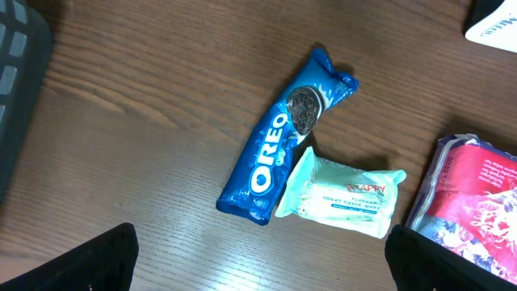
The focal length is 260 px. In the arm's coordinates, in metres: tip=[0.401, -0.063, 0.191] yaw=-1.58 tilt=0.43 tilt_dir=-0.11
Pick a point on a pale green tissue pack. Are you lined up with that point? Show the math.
Pale green tissue pack: at (338, 195)
Going straight down, the gripper lands at: (252, 173)
Offset right in the picture ≈ 0.085 m
Offset up in the picture ≈ -0.019 m
Picture right, in the arm's axes = (cos(yaw), sin(yaw)) = (cos(-1.58), sin(-1.58)) = (-0.009, -1.000)
Picture up, in the arm's axes = (-sin(yaw), cos(yaw)) = (1.000, -0.009)
Move = offset right · picture right + offset up · picture up = 0.085 · (-0.009, -1.000) + (-0.019) · (1.000, -0.009) = (-0.020, -0.085) m
New position = tip + move = (0.401, -0.063) + (-0.020, -0.085) = (0.381, -0.148) m
Distance to move = √((-0.020)² + (-0.085)²) = 0.087 m
Lined up (within 0.02 m)? 0.087 ≥ 0.02, so no
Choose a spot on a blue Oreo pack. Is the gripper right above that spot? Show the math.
Blue Oreo pack: at (321, 86)
Going straight down, the gripper lands at: (252, 173)
Offset right in the picture ≈ 0.068 m
Offset up in the picture ≈ 0.089 m
Picture right, in the arm's axes = (cos(yaw), sin(yaw)) = (cos(-1.58), sin(-1.58)) = (-0.009, -1.000)
Picture up, in the arm's axes = (-sin(yaw), cos(yaw)) = (1.000, -0.009)
Move = offset right · picture right + offset up · picture up = 0.068 · (-0.009, -1.000) + 0.089 · (1.000, -0.009) = (0.088, -0.069) m
New position = tip + move = (0.401, -0.063) + (0.088, -0.069) = (0.489, -0.132) m
Distance to move = √(0.088² + (-0.069)²) = 0.112 m
Lined up (within 0.02 m)? 0.112 ≥ 0.02, so no
